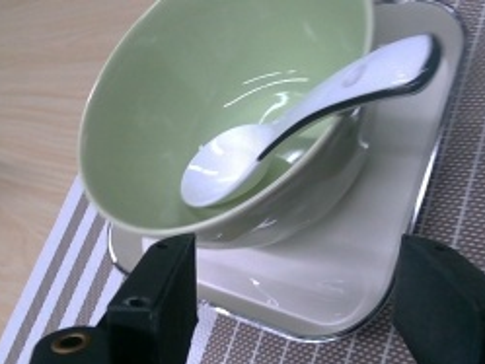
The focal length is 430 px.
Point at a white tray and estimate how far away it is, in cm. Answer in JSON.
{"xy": [304, 287], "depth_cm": 17.5}
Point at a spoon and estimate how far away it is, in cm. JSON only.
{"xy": [248, 146], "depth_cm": 17.9}
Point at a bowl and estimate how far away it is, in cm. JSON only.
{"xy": [217, 63], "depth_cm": 19.8}
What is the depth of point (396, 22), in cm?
18.7
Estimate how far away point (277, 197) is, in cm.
12.3
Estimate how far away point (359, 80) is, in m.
0.113
